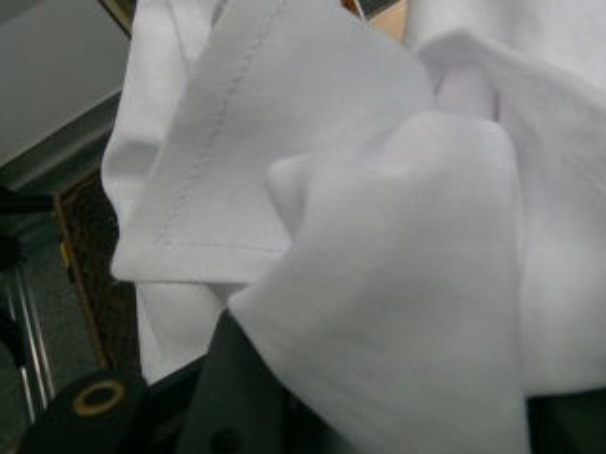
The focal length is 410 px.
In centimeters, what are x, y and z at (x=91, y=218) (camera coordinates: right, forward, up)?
(-19.2, 38.3, 0.8)

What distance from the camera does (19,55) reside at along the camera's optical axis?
1.154 metres

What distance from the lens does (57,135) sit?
4.438 ft

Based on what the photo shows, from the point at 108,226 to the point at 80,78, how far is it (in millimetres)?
1115

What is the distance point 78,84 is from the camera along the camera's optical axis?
51.07 inches

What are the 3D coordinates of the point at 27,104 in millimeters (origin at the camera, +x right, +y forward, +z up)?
(-812, 1249, 361)

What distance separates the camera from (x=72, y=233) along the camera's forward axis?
354 mm

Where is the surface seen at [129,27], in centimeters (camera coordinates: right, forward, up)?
(-53.4, 129.4, 61.9)

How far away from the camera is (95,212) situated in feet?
1.275

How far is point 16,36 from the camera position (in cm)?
112.4

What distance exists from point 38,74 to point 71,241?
44.36 inches

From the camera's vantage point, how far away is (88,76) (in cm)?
129.9

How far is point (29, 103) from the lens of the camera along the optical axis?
4.088ft

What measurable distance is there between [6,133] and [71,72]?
10.40 inches

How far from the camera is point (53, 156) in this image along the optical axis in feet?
4.568
